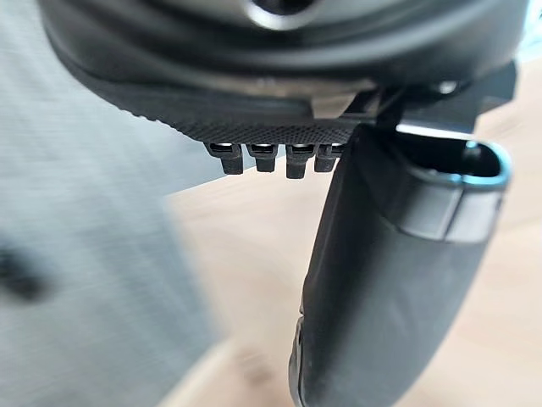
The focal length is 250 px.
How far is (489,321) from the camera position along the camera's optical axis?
0.188 m

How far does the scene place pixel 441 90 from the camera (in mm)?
45

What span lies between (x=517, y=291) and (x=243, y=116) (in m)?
0.223

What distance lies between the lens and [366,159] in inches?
1.94

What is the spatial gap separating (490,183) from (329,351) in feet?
0.158

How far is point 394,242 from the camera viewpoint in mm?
46

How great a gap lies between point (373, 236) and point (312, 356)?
0.038 meters

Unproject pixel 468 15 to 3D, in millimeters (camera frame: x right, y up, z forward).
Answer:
(27, 29, 36)

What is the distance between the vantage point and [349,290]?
0.175ft

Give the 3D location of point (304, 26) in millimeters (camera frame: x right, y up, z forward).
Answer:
(3, 28, 38)

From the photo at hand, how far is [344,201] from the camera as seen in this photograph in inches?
2.07

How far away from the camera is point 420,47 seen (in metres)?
0.039

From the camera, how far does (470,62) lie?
41 mm

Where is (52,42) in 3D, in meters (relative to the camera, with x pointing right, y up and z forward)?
(-0.044, 0.033, 0.047)

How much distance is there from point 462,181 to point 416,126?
0.013 metres

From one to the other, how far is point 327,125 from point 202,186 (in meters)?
0.319

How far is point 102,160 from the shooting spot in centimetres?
56.8

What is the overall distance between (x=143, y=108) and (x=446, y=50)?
2.32 inches
